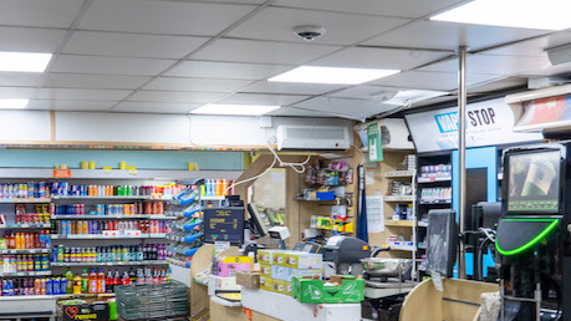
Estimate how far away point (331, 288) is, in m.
4.251
